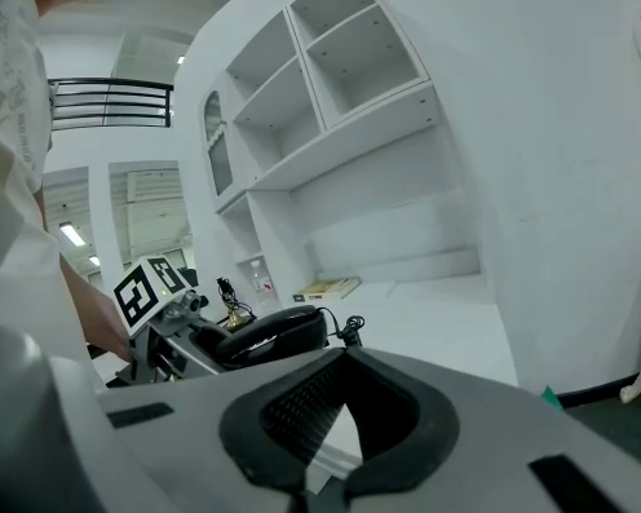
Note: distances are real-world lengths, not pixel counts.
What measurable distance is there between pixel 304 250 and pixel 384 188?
1.436 ft

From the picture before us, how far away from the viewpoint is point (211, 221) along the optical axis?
1.432 m

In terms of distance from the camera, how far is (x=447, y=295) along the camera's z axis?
434 mm

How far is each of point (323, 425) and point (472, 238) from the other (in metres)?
0.626

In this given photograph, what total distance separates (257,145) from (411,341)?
0.868 metres

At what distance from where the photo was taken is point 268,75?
27.64 inches

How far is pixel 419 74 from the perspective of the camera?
282 mm

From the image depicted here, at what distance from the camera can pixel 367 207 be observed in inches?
26.45

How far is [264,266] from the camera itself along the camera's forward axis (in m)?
0.748

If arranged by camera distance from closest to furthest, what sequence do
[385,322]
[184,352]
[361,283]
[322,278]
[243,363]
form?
[184,352] → [243,363] → [385,322] → [361,283] → [322,278]

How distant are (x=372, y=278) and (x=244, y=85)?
3.357 feet

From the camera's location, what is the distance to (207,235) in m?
0.653

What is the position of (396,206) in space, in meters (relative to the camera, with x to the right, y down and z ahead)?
(0.252, -0.170, 0.609)

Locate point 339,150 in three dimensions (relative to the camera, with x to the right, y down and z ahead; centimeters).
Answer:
(5.1, -32.6, 55.0)

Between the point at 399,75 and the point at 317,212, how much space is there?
59.7cm

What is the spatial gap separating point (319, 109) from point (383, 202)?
0.359 meters

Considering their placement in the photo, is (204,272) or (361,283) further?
(361,283)

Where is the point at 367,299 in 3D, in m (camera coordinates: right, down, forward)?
(0.148, 0.137, 0.602)

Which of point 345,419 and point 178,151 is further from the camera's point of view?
point 178,151

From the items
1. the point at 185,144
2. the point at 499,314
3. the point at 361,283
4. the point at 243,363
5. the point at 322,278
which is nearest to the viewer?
the point at 243,363

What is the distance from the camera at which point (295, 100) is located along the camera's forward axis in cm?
62.2

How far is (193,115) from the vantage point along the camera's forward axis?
1.318m

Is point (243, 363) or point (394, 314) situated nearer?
point (243, 363)
